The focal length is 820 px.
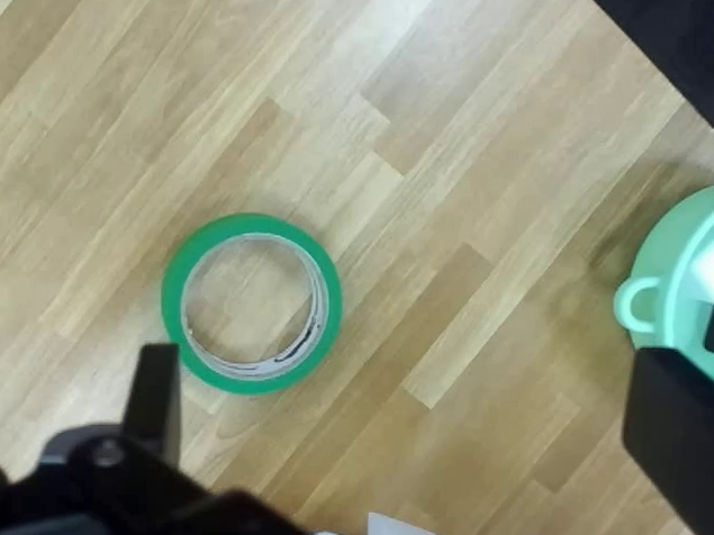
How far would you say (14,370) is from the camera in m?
0.44

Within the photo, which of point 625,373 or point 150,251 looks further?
point 625,373

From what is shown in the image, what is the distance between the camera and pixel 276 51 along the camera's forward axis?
452mm

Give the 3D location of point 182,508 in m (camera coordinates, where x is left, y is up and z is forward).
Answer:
(0.021, -0.028, 0.095)

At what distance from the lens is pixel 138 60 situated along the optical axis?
431 millimetres

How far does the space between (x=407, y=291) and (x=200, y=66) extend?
0.18 m

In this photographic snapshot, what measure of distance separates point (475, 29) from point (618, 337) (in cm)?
21.5

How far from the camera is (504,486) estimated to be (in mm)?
541

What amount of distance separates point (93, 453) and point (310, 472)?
40.3 cm

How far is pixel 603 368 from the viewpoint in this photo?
21.58 inches

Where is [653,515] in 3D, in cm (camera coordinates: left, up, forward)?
(-19.6, -16.6, 58.1)

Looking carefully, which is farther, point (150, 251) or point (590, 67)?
point (590, 67)

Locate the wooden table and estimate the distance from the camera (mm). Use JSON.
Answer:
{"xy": [41, 237], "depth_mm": 430}

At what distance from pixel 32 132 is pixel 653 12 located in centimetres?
123.3

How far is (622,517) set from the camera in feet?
1.88

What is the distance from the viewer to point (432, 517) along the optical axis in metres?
0.53

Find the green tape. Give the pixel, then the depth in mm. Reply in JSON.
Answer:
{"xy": [250, 225], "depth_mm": 439}

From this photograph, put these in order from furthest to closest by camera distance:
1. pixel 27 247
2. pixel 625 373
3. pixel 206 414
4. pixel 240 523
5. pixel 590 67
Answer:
pixel 625 373 → pixel 590 67 → pixel 206 414 → pixel 27 247 → pixel 240 523

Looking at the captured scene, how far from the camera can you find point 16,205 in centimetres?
42.3
